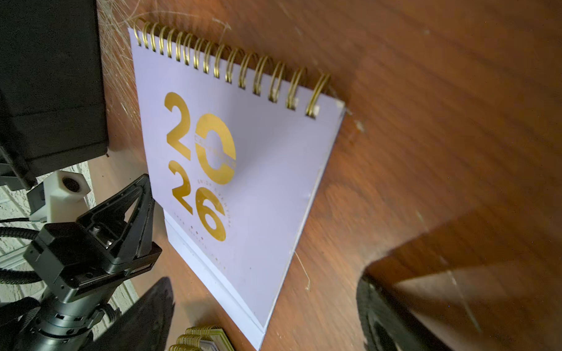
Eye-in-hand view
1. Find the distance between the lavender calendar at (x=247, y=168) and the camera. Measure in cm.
I'd estimate 11.5 centimeters.
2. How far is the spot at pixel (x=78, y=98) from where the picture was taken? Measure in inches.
8.6 inches.
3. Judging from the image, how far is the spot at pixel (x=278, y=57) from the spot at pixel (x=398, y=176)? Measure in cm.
About 6.4 centimeters, straight-line.
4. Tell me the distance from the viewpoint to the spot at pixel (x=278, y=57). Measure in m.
Close to 0.087 meters.
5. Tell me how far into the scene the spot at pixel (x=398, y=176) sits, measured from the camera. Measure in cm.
I'd say 7.5 centimeters.
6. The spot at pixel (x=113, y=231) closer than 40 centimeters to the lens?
Yes.
